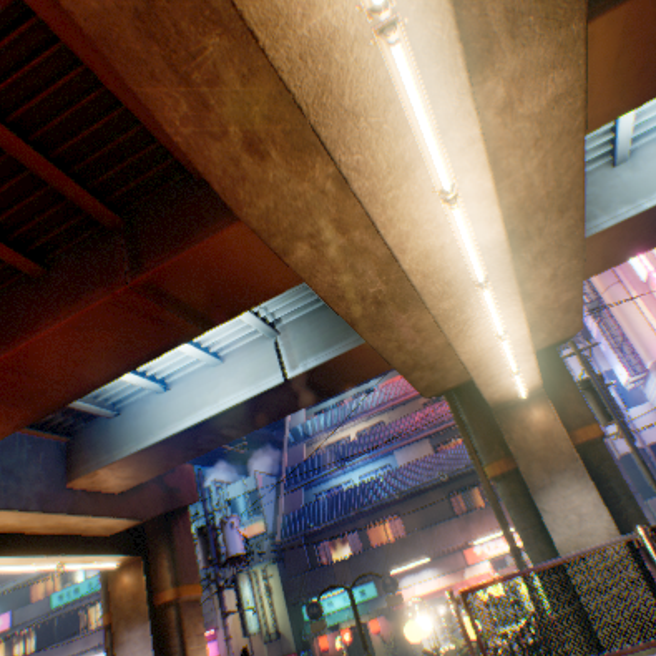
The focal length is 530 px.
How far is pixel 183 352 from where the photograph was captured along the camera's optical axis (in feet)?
44.7

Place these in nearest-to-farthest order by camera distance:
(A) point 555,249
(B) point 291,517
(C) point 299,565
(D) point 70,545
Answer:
(A) point 555,249 → (D) point 70,545 → (C) point 299,565 → (B) point 291,517

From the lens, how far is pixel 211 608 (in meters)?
32.2

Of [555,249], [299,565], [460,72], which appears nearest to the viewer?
[460,72]

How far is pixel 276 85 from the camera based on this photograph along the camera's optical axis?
554 centimetres

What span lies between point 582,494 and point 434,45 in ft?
40.5

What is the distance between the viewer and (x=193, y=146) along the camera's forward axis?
586cm

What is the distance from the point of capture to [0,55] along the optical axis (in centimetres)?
681

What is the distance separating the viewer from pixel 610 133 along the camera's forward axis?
1104cm

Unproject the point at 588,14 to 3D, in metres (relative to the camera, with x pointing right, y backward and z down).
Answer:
(3.30, -6.74, -3.97)

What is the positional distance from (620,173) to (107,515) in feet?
52.3

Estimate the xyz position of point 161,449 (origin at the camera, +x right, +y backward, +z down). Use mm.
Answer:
(-4535, -14497, 3318)

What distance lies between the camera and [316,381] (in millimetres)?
13579

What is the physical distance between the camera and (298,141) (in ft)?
19.7

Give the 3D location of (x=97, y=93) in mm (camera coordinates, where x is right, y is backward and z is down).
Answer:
(-3187, -7358, -3228)

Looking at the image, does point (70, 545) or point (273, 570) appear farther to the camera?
point (273, 570)

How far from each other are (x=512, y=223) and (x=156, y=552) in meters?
16.1

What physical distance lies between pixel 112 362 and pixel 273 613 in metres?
26.2

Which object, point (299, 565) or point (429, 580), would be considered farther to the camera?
point (299, 565)

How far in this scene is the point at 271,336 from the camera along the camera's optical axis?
44.3 feet

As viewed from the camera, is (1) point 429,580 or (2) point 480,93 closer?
(2) point 480,93

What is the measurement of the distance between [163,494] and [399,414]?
19582 millimetres

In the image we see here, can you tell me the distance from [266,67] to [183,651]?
1760cm
